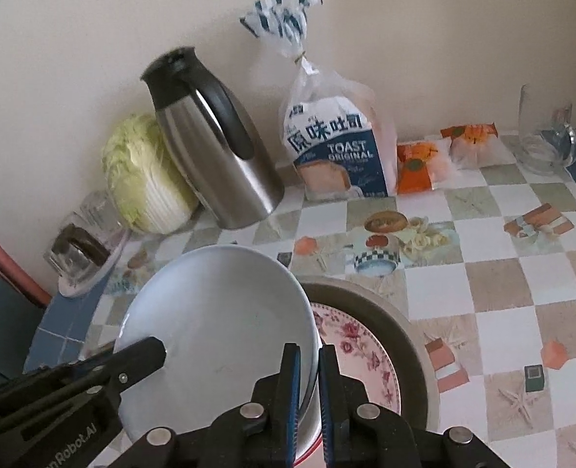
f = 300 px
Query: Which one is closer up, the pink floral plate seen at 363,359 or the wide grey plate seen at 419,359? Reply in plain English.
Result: For the pink floral plate seen at 363,359 versus the wide grey plate seen at 419,359, closer to the camera is the wide grey plate.
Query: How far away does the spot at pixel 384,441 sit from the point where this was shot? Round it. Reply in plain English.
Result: From the lens, the spot at pixel 384,441 is about 6 centimetres away.
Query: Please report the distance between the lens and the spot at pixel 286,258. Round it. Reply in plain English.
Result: In camera coordinates, the spot at pixel 286,258 has a depth of 38 centimetres.
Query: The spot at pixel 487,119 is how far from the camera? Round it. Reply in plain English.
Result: The z-distance from the camera to the spot at pixel 487,119 is 41 centimetres.
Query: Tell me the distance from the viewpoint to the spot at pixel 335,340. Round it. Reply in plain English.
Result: The spot at pixel 335,340 sits 24 centimetres from the camera.
